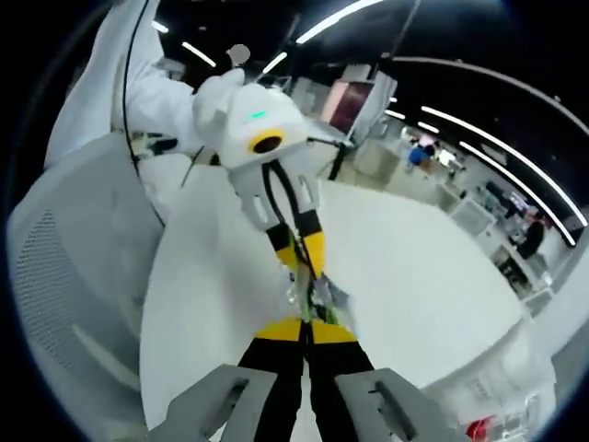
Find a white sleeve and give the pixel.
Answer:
(101,64)

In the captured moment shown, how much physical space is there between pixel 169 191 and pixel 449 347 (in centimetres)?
91.4

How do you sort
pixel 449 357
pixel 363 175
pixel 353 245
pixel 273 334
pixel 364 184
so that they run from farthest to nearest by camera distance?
pixel 363 175 → pixel 364 184 → pixel 353 245 → pixel 449 357 → pixel 273 334

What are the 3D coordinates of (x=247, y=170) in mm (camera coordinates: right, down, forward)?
(-56, -55, 172)

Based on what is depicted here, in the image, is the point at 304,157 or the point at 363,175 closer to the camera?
the point at 304,157

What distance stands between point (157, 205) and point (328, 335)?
2.367 feet

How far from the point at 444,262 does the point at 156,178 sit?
3.442 feet

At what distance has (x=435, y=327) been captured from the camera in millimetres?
253

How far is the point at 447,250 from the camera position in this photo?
511mm

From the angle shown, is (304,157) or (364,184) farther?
(364,184)

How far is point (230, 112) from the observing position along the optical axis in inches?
4.31

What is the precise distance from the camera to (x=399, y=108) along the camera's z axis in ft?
11.639

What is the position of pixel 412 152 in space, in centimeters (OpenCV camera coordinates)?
(155.3, -110.9, 237.3)

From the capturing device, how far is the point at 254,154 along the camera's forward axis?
0.134 metres

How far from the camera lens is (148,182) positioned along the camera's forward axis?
0.578m

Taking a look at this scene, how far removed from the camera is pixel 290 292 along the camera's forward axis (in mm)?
247

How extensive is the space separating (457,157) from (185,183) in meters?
4.717

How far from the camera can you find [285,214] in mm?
394
